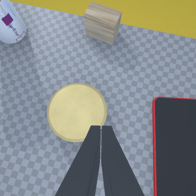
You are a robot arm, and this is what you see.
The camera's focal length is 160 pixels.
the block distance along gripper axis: 13.5 cm
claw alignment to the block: Right: 0.0 cm; up: 12.3 cm
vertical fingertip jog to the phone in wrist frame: Down: 5.8 cm
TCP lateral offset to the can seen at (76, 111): Left: 3.5 cm
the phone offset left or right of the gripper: Right: 11.4 cm
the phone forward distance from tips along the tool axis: 8.5 cm
